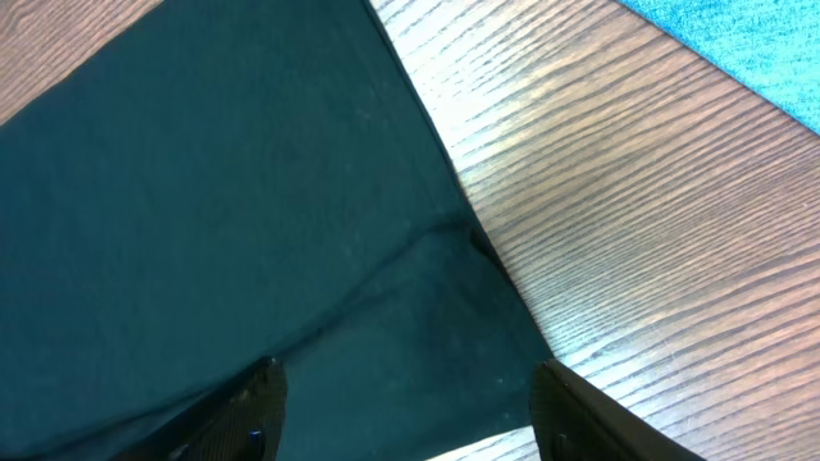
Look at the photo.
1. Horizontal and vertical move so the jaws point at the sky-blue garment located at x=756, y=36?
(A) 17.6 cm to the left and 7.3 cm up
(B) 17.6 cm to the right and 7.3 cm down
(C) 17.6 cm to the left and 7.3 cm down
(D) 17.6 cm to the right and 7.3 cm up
D
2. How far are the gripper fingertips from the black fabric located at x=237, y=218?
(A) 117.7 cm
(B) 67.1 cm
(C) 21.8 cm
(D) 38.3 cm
C
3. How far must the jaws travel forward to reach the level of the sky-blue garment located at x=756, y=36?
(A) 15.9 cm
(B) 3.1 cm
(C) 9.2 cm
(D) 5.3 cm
A
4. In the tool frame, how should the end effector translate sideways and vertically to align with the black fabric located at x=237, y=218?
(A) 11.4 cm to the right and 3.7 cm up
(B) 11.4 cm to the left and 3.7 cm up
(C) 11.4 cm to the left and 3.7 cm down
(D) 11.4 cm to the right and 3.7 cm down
C
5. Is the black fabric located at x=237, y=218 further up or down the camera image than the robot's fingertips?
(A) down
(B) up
B
